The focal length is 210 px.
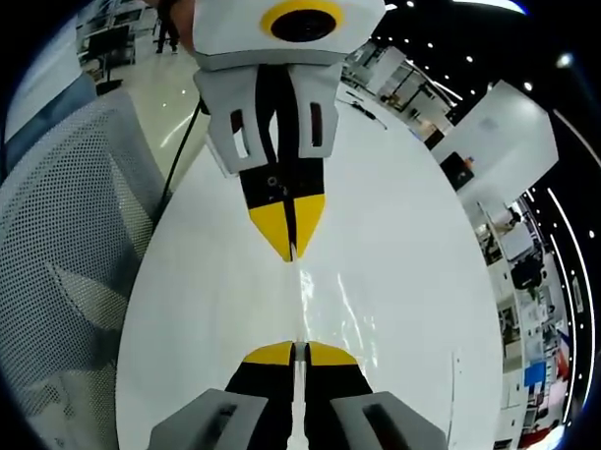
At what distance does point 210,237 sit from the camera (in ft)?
0.761

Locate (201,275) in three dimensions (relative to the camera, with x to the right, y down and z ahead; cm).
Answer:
(-10.9, 5.4, 20.3)

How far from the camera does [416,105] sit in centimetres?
427.2

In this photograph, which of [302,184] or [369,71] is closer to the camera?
[302,184]

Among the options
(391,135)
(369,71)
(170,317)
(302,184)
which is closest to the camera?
(302,184)

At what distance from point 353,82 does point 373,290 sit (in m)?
5.508

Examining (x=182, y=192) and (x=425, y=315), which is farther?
(x=425, y=315)

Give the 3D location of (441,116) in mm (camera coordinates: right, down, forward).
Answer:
(3619, -2918, 3921)

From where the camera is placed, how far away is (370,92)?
14.532ft

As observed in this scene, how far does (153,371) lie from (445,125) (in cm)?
602.2

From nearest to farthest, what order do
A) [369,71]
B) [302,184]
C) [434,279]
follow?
[302,184] < [434,279] < [369,71]

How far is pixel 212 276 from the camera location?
20.9cm

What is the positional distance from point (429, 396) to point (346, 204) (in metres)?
0.411

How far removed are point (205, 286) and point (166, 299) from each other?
4.6 centimetres

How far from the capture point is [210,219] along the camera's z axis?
0.802ft

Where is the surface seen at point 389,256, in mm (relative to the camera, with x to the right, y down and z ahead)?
(166, 58, 359)

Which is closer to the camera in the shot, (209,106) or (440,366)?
(209,106)

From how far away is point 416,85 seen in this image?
13.016ft

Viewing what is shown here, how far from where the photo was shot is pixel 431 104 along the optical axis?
4.011m

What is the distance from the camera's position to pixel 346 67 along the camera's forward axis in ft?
12.822

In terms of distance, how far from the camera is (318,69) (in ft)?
0.314

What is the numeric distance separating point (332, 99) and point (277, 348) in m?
0.143

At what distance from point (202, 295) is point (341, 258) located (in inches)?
7.96
